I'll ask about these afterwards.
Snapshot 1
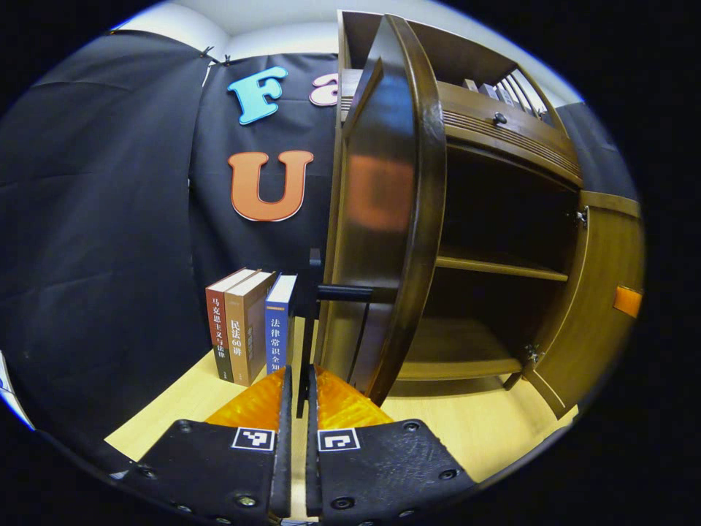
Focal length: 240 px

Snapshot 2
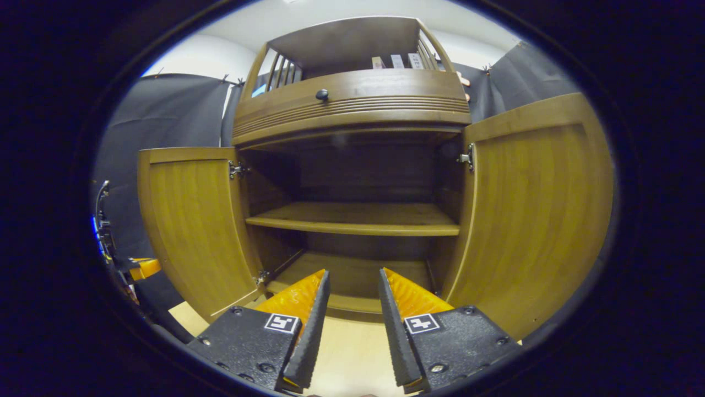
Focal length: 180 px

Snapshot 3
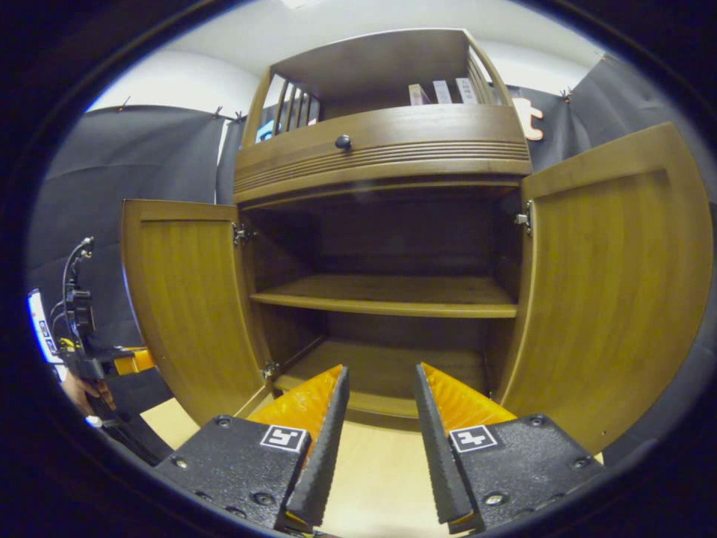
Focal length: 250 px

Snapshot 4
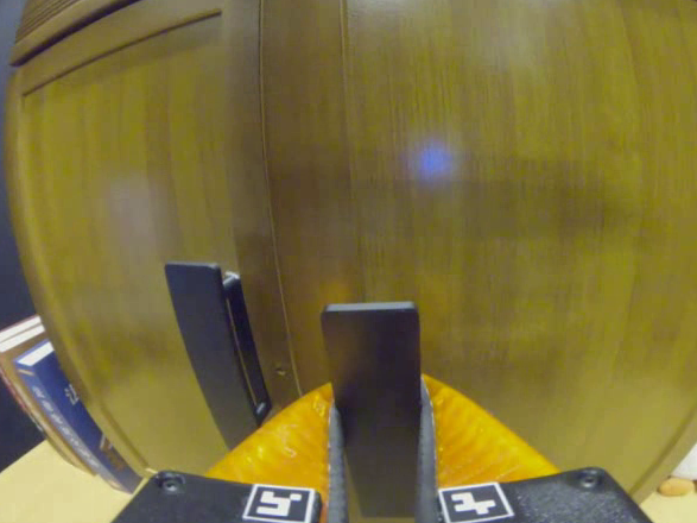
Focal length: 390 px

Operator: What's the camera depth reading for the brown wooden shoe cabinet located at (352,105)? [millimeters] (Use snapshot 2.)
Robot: 283
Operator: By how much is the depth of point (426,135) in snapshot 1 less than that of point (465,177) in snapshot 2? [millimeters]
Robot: 199
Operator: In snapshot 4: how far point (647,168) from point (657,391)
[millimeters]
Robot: 163
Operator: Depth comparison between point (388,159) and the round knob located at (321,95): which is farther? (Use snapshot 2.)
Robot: point (388,159)
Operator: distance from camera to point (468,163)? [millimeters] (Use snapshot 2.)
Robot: 252
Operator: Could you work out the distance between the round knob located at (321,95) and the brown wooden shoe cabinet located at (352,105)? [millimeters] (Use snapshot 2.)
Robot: 65
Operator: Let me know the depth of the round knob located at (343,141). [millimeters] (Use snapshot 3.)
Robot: 329
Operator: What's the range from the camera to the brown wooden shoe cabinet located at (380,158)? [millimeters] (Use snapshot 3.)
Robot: 325
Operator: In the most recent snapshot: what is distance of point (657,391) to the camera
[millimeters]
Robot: 171
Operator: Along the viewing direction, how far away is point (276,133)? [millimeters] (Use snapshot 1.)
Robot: 708
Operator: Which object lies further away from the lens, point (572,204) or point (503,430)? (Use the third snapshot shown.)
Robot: point (572,204)
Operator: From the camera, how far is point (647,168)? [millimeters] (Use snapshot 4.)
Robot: 129
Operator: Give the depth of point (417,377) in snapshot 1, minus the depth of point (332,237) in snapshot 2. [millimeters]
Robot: -298
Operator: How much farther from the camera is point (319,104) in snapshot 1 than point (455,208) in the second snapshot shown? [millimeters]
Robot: 361
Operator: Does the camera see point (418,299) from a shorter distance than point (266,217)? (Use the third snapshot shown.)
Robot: yes
